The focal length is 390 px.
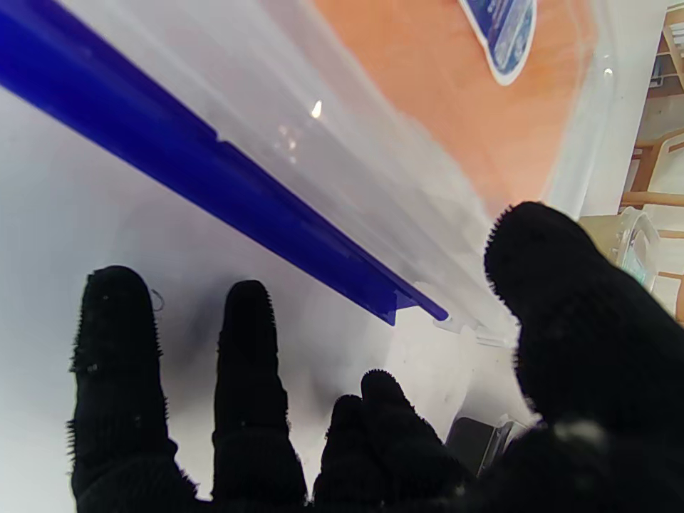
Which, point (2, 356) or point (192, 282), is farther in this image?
point (192, 282)

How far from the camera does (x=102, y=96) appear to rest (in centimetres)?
10.9

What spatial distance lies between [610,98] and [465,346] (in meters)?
0.329

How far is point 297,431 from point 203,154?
12.0 centimetres

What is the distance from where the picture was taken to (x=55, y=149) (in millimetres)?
107

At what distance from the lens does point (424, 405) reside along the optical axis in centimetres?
23.2

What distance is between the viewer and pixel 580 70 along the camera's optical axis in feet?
1.092

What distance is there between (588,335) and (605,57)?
43.8cm

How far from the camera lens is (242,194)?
0.139 metres

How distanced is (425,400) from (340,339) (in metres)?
0.086

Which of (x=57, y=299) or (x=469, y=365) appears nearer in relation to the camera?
(x=57, y=299)

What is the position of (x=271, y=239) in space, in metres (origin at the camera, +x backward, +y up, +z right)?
(-0.150, 0.007, -0.027)

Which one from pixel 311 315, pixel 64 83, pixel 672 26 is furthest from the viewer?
pixel 672 26

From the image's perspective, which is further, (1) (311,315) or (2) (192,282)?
(1) (311,315)

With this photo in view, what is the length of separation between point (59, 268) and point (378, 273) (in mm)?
123

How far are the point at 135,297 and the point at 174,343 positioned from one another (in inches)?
1.28

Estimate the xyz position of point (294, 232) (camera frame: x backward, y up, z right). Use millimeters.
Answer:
(-154, 9, -18)

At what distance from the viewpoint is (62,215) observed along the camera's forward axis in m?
0.110

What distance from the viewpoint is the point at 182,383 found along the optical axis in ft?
0.447

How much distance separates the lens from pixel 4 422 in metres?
0.106

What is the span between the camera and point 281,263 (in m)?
0.155

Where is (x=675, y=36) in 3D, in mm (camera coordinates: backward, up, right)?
(-589, 346, 525)

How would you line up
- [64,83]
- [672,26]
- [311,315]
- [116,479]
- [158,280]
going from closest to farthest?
[116,479] < [64,83] < [158,280] < [311,315] < [672,26]
